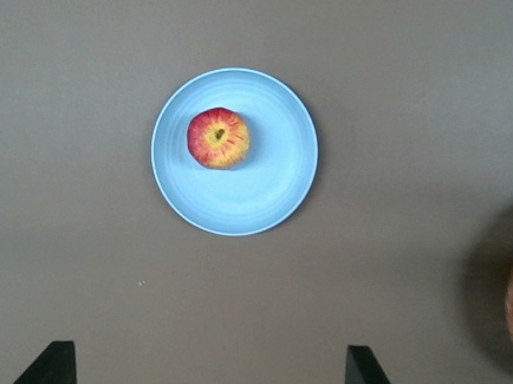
### What's the z-distance of the pale blue plate at (x=265, y=194) from the camera in inches? Answer in a sentence.
The camera is separated from the pale blue plate at (x=265, y=194) by 22.1 inches.

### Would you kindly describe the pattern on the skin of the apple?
The skin has red patches and streaks over a yellow background.

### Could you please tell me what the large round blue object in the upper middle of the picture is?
A plate

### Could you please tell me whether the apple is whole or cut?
Whole

### Is the apple at (x=218, y=138) less than 27 inches from where the fingers end? Return a boolean.
true

